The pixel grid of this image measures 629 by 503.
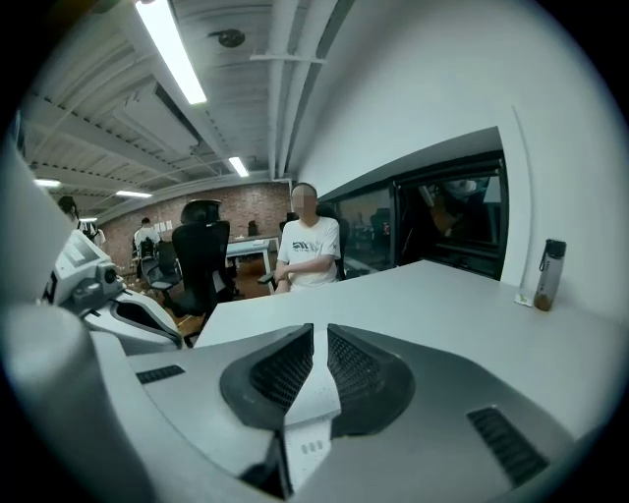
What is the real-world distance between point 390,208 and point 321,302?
117.7 cm

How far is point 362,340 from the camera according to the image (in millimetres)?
90

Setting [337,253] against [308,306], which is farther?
[337,253]

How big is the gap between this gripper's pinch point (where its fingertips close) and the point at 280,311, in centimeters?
34.7

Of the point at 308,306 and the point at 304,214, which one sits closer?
the point at 308,306

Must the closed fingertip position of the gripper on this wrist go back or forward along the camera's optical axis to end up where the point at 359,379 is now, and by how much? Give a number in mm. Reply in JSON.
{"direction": "back", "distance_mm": 29}

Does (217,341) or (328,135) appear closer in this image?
(217,341)

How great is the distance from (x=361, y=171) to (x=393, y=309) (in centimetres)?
121.0

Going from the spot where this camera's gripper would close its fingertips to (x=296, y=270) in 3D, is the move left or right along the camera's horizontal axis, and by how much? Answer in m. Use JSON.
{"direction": "left", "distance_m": 0.130}

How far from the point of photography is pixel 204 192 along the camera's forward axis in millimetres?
3659

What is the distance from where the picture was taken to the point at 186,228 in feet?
2.35

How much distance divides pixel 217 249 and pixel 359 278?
1043 mm

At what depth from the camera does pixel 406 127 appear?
2.116 feet

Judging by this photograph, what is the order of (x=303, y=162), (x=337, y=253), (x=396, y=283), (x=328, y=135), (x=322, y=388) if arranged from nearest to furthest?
(x=322, y=388) → (x=396, y=283) → (x=337, y=253) → (x=328, y=135) → (x=303, y=162)

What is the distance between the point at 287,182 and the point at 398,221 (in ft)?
12.79

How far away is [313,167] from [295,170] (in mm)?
1886

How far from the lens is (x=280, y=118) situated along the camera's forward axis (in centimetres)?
159.9

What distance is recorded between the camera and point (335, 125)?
1.44 metres

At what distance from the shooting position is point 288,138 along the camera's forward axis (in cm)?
200.8

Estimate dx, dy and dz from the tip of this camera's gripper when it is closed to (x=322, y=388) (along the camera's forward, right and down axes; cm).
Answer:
(7.5, 1.4, 15.4)

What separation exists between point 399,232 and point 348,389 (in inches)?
54.57

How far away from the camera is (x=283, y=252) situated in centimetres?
109.9

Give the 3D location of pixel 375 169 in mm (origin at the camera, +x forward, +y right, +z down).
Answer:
(1014, 446, -655)

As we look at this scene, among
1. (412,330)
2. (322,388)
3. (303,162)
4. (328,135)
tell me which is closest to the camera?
(322,388)

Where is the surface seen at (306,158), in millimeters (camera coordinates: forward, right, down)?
(2858, -261, -2051)

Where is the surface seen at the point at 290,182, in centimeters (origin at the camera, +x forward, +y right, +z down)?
(404.3, -81.4, -210.0)

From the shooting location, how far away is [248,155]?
3.21 meters
